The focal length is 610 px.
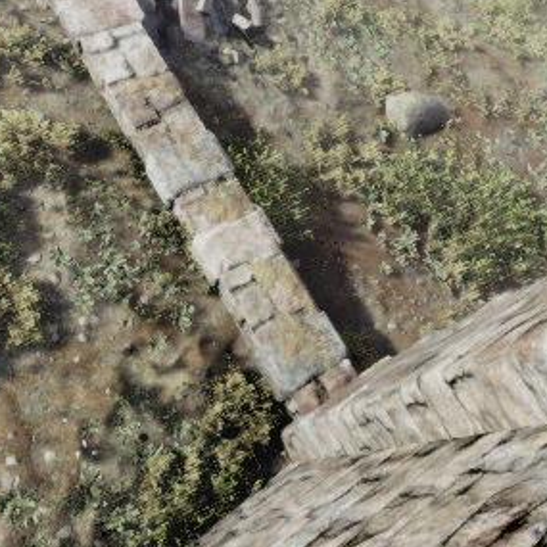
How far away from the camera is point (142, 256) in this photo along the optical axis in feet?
24.9

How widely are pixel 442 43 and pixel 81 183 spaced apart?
672 centimetres

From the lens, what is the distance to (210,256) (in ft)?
23.9

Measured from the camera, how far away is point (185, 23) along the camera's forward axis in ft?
28.7

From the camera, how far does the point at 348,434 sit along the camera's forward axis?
5.09 meters

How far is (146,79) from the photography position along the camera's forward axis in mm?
7586

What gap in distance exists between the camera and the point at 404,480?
10.9ft

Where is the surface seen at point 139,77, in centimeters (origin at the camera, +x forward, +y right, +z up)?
(769, -164, 247)

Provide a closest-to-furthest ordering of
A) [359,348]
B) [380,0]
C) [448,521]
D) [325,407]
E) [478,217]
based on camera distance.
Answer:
[448,521] < [325,407] < [359,348] < [478,217] < [380,0]

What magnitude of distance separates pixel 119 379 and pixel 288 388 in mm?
1766

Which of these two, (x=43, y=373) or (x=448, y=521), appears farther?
(x=43, y=373)

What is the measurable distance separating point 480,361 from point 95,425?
4.85 m

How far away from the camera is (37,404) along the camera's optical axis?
22.6 feet

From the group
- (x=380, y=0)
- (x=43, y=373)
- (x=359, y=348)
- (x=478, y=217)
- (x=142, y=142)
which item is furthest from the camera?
(x=380, y=0)

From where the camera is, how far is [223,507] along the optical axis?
6.94 meters

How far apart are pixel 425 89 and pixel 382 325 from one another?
4.33m

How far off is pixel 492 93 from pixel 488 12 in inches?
82.5

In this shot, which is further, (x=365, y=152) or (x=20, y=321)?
(x=365, y=152)

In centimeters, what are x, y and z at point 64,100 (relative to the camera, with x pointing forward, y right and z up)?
(796, -258, 222)

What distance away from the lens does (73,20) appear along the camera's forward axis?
769cm

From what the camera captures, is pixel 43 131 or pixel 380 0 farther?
pixel 380 0

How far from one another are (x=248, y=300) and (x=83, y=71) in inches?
148

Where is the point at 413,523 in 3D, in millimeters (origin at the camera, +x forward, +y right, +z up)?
(2618, 577, -960)
